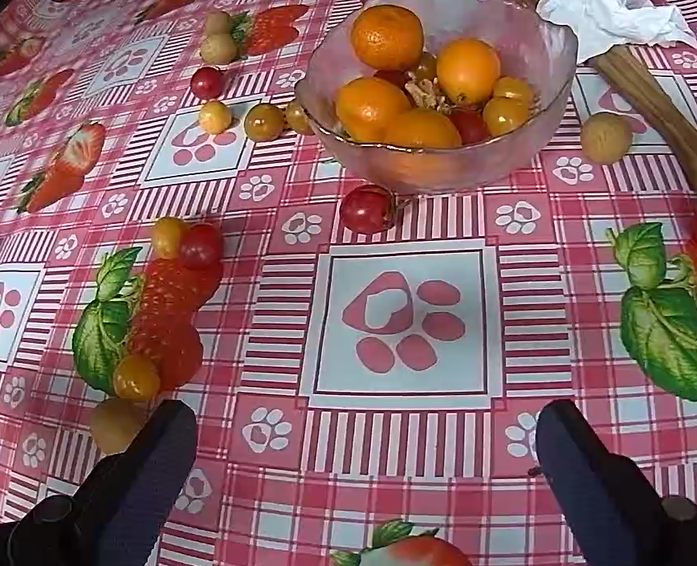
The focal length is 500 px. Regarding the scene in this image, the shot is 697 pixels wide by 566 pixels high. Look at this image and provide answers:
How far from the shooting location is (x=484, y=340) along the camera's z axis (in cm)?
17.9

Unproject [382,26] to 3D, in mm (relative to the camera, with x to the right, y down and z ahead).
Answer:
(16, -122, 213)

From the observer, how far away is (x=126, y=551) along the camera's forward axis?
0.237 ft

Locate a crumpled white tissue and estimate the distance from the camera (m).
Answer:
(606, 5), 0.219 m

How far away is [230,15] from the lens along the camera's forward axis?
0.37 meters

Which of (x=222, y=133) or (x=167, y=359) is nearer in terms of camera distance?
(x=167, y=359)

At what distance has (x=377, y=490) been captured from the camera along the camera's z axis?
160mm

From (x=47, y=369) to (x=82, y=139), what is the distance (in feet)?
0.62

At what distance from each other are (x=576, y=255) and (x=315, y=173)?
0.430 ft

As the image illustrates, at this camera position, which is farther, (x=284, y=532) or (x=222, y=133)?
(x=222, y=133)

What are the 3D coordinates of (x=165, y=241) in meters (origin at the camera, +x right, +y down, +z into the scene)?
(-0.088, -0.020, 0.226)

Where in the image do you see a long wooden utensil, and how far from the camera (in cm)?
[682, 129], 19.5 cm

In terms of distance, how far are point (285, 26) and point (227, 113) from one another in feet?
0.37

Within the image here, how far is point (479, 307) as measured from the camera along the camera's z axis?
0.19 metres

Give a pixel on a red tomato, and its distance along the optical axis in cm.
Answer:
[367,209], 20.3 cm

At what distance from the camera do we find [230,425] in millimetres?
185

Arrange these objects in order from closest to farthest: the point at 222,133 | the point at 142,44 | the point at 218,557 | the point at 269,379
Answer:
the point at 218,557 < the point at 269,379 < the point at 222,133 < the point at 142,44

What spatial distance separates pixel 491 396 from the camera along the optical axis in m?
0.17

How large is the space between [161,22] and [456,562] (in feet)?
1.58

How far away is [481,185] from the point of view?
0.659 ft

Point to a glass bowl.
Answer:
(542, 105)
